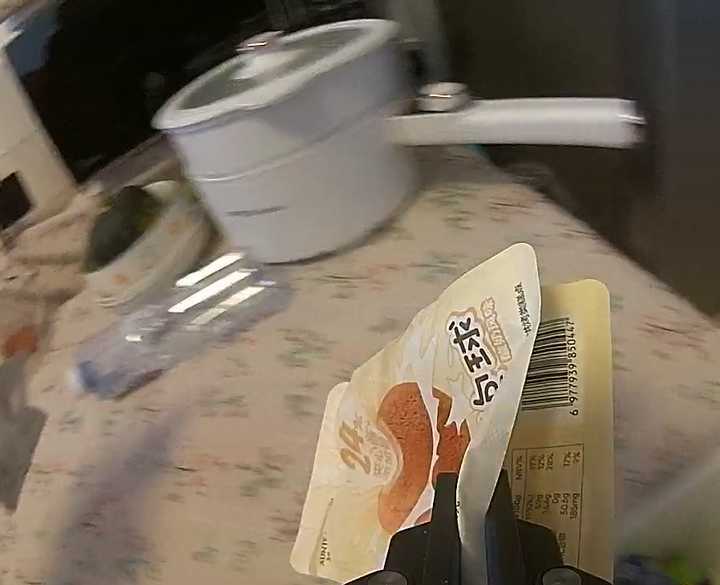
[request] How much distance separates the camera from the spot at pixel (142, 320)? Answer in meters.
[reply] The estimated depth of the spot at pixel (142, 320) from the camera is 0.469 m.
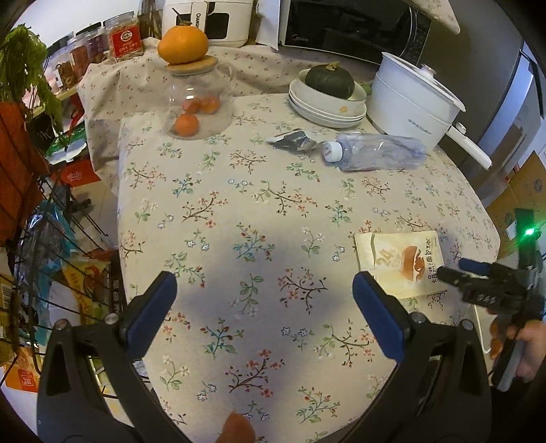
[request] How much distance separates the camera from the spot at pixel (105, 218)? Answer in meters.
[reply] The estimated depth of the spot at pixel (105, 218) from the camera is 0.564 m.
